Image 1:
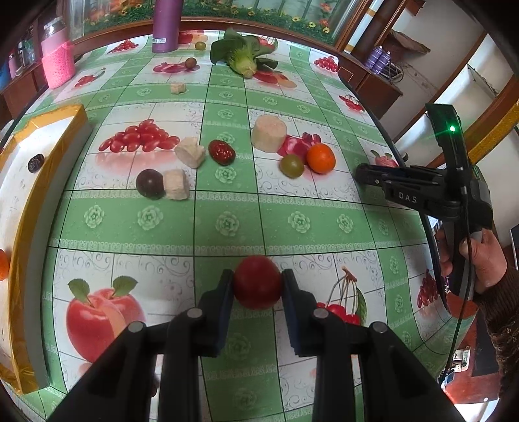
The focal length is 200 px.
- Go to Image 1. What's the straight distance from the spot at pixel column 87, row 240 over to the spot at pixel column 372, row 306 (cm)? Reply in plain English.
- Just about 27.8 centimetres.
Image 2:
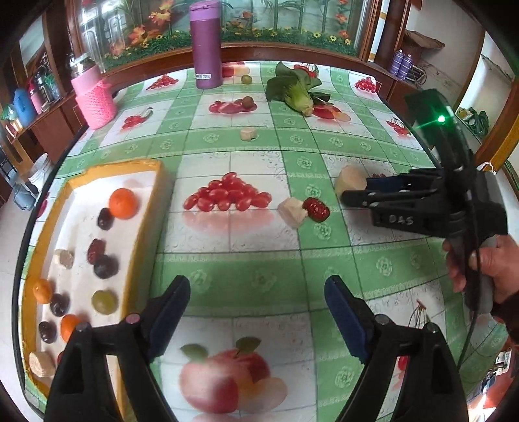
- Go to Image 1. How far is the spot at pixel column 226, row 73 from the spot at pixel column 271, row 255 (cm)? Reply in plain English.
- Around 32.0 centimetres, point to point.
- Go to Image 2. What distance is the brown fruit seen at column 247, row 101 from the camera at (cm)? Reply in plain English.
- It's roughly 30.3 centimetres from the lens.
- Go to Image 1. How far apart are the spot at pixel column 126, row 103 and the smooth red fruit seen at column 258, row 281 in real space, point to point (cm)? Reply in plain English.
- I get 28.3 centimetres.
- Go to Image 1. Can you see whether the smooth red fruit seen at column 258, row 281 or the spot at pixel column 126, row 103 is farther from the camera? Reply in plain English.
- The spot at pixel column 126, row 103, it's more distant.
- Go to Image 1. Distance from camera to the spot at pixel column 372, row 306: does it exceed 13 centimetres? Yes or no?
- Yes
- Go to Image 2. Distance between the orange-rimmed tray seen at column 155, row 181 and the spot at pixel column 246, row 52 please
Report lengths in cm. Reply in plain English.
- I get 114.3 centimetres.
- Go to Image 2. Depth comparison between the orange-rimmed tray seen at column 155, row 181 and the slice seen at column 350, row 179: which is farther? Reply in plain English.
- The slice is farther.
